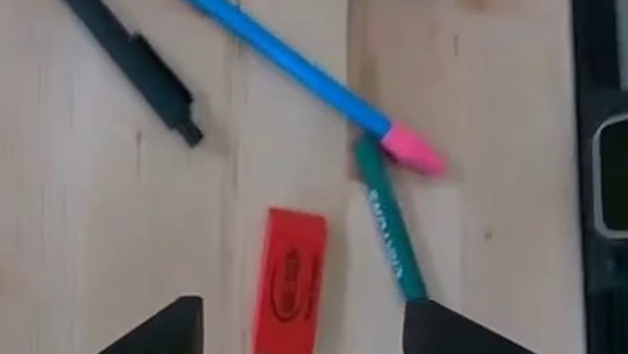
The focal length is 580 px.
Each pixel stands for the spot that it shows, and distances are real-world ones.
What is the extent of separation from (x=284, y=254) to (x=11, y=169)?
0.093 metres

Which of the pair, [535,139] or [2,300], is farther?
[535,139]

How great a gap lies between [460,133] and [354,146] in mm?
42

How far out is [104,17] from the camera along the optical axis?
7.56 inches

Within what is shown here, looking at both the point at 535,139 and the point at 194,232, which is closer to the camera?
the point at 194,232

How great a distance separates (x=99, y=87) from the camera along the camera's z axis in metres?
0.192

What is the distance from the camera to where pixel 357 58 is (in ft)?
0.720

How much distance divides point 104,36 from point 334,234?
0.337ft

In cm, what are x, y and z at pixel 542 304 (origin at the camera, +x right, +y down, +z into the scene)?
(8.5, 4.8, 22.2)

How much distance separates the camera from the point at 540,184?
23.1 cm

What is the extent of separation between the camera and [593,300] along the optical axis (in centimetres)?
22.7

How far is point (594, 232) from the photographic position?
0.224 m

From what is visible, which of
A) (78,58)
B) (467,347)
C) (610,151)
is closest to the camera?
(467,347)

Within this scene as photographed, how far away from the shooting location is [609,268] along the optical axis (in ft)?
0.742

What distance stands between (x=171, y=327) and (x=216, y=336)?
10.6 centimetres

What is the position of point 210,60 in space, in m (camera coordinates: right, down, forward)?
(-0.036, -0.040, 0.204)

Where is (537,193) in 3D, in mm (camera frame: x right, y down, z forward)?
(84, 7, 230)

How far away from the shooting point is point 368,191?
211 millimetres

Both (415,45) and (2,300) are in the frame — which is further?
(415,45)

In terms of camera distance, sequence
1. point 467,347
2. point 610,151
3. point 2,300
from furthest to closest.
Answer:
1. point 610,151
2. point 2,300
3. point 467,347

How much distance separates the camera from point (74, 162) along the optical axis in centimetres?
18.6

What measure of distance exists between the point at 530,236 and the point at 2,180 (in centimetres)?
18.8
